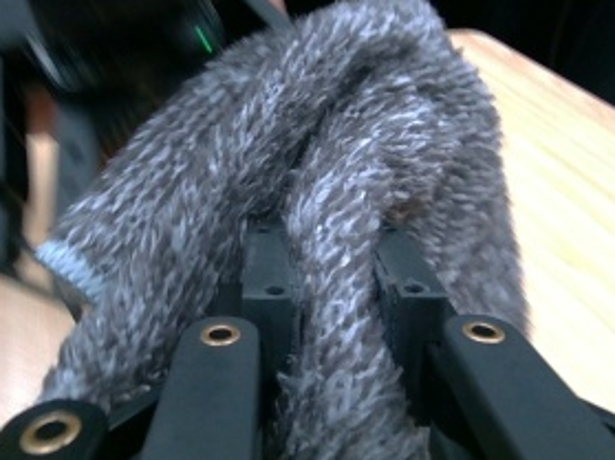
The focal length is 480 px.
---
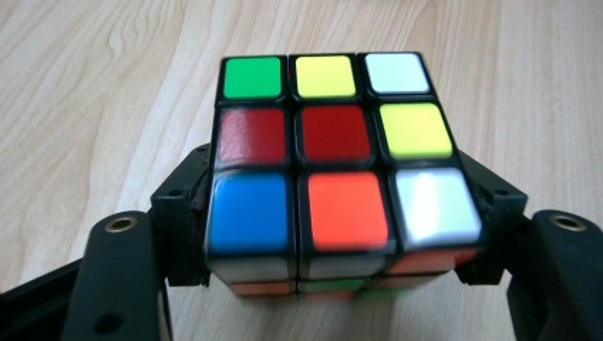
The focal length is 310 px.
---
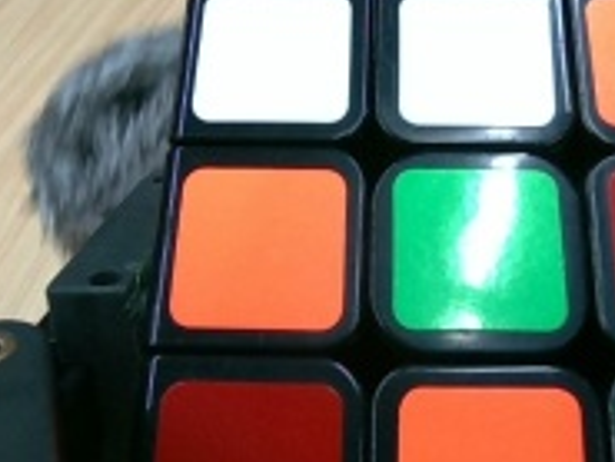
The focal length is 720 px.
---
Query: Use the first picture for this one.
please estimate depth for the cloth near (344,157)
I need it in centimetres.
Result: 9.4
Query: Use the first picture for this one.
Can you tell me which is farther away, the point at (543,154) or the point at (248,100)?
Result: point at (543,154)
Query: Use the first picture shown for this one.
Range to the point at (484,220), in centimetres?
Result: 11.5
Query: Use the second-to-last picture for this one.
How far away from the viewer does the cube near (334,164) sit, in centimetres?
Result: 6.9
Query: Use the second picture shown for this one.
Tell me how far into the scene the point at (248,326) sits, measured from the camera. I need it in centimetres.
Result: 10.5
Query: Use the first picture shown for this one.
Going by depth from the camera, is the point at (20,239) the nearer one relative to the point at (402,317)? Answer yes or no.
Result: No.
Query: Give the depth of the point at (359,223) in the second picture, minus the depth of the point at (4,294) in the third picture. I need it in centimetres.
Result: -24.0
